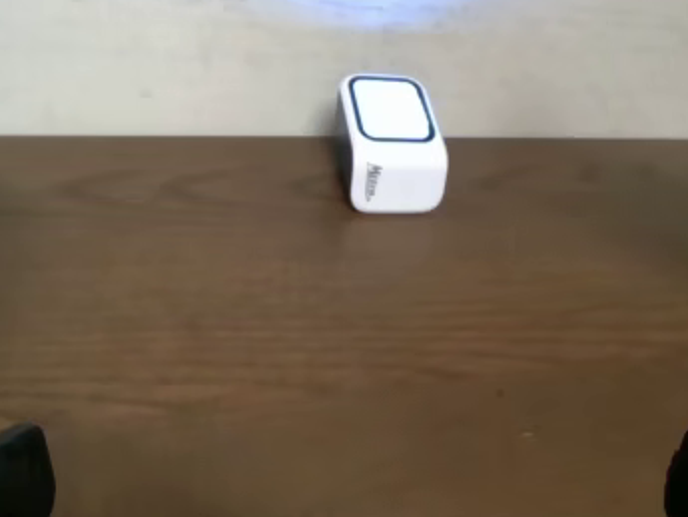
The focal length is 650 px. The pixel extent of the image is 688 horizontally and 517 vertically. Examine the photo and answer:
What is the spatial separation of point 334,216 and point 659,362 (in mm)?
289

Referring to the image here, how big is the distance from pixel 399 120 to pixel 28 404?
0.376 metres

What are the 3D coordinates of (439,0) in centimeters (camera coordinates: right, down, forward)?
(9.7, -25.9, 64.1)

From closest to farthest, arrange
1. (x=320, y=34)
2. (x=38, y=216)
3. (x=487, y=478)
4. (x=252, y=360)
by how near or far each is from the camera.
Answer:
(x=487, y=478) → (x=252, y=360) → (x=38, y=216) → (x=320, y=34)

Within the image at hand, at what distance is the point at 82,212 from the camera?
53.5 centimetres

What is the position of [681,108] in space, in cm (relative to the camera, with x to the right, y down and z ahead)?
(42.2, -18.7, 79.2)

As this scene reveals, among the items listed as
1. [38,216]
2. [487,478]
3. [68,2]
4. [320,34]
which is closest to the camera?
[487,478]

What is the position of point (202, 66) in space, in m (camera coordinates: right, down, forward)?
(-0.138, -0.187, 0.628)

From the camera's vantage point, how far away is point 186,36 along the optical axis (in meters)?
0.608

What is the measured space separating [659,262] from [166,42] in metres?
0.505

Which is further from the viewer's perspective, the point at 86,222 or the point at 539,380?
the point at 86,222

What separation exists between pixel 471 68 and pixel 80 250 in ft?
1.447

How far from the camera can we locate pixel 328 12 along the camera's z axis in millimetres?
623

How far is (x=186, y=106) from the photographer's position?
0.649m

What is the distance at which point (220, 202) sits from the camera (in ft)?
1.892

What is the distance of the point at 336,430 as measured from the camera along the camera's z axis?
1.299ft

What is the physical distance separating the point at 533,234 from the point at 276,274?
0.827ft

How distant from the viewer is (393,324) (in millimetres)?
478

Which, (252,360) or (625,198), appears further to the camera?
(625,198)

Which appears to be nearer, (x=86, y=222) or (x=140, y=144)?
(x=86, y=222)

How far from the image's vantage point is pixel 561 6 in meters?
0.674

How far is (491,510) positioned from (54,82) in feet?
1.725

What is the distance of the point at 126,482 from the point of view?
350 mm
